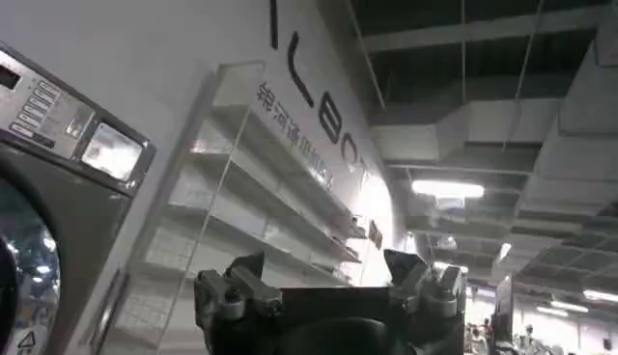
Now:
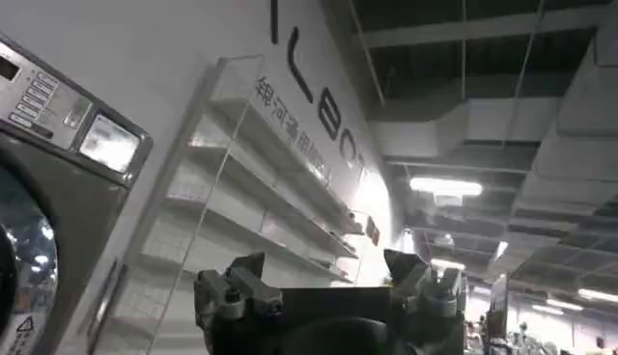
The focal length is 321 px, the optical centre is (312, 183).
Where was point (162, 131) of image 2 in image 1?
[164, 138]
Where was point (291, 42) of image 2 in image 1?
[291, 48]
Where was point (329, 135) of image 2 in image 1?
[330, 139]
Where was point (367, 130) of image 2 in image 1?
[368, 134]
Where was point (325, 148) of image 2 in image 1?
[327, 152]
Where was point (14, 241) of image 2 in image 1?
[16, 252]
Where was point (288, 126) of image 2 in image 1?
[289, 131]
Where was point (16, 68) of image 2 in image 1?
[17, 76]
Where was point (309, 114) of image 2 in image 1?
[310, 118]
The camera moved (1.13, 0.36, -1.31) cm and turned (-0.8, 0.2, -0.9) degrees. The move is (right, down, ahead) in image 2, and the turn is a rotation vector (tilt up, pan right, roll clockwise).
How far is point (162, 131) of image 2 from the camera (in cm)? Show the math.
In image 1: (164, 138)
Lens distortion: small
Without the rotation = (164, 138) rotated by (0.8, -0.2, 0.9) degrees = (163, 131)
Disparity in x = 163 - 162 = 1 px, too small to triangulate
Estimated depth ≈ 173.3 cm
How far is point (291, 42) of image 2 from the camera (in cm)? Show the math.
In image 1: (291, 48)
Lens distortion: small
Without the rotation = (291, 48) rotated by (0.8, -0.2, 0.9) degrees = (292, 42)
Disparity in x = 292 - 291 = 1 px, too small to triangulate
Estimated depth ≈ 288.6 cm
